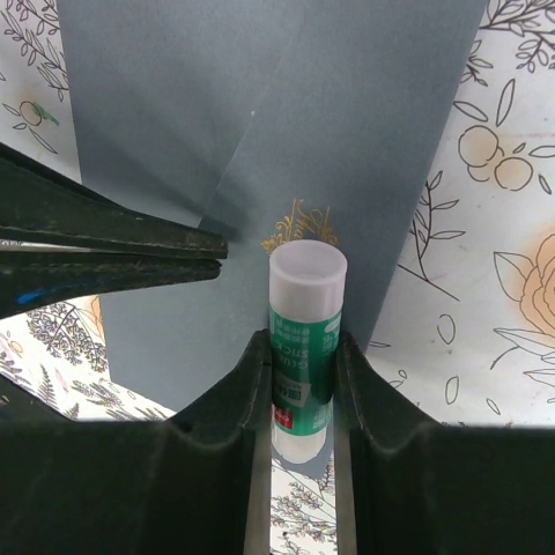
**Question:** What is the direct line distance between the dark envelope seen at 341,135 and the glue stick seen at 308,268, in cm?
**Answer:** 3.5

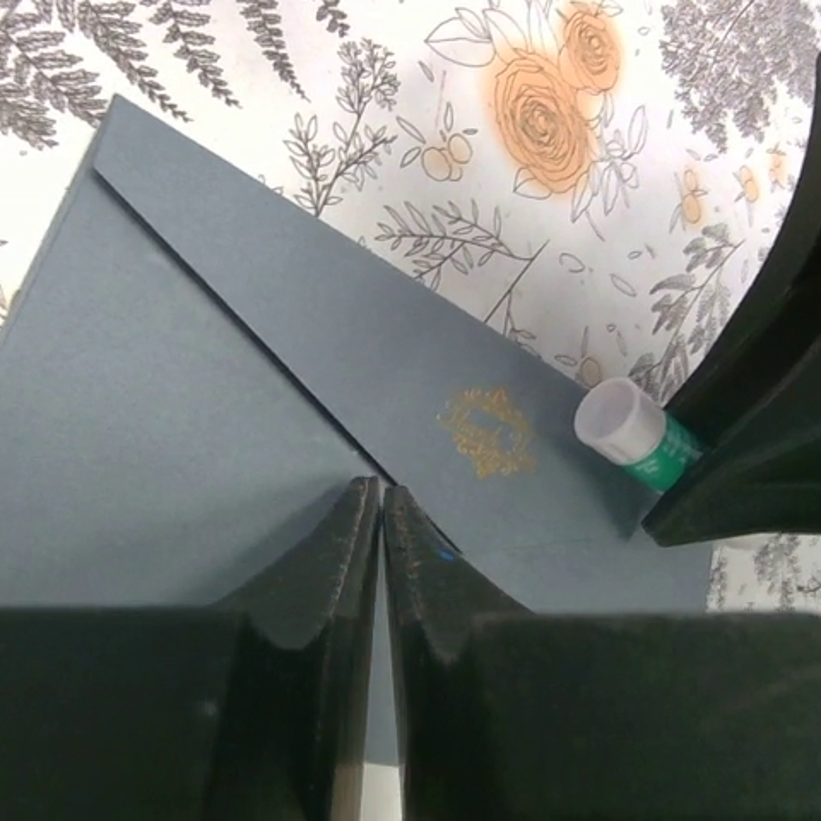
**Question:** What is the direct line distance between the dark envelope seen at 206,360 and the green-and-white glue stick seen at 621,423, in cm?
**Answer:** 10.1

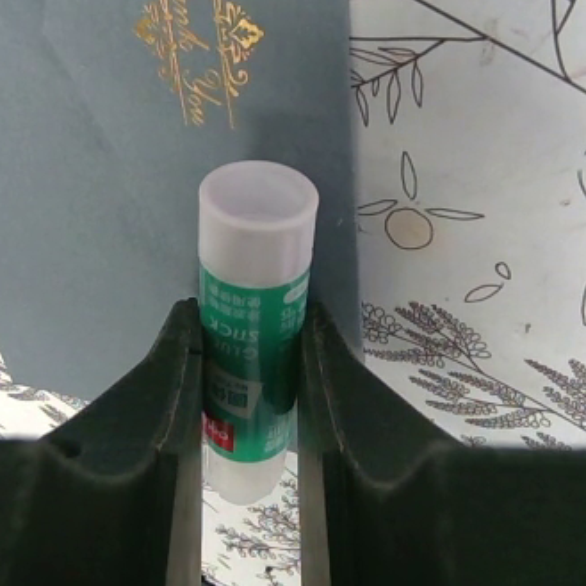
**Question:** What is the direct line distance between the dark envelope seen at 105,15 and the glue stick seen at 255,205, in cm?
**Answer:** 4.8

